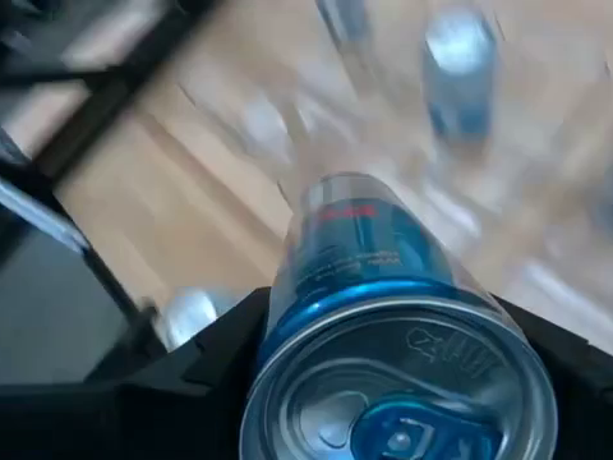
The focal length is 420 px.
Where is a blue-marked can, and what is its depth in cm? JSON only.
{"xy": [459, 44], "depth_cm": 33.6}
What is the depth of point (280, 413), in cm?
6.9
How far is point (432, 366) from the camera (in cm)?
7.0
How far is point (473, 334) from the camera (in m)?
0.068
